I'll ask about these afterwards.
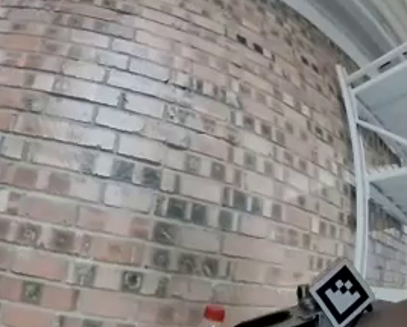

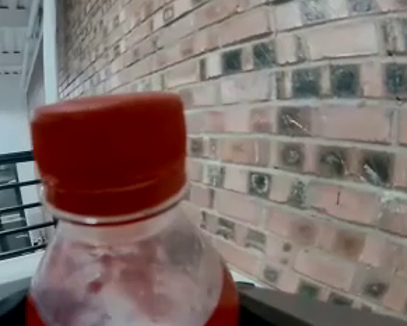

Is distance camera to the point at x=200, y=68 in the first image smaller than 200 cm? Yes
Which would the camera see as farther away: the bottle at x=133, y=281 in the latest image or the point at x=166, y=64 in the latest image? The point at x=166, y=64 in the latest image
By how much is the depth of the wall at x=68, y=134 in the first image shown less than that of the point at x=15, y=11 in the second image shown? 138.5 cm
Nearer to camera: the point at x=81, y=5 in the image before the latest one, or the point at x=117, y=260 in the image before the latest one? The point at x=117, y=260 in the image before the latest one
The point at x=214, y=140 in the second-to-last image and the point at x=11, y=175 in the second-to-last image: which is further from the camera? The point at x=214, y=140 in the second-to-last image
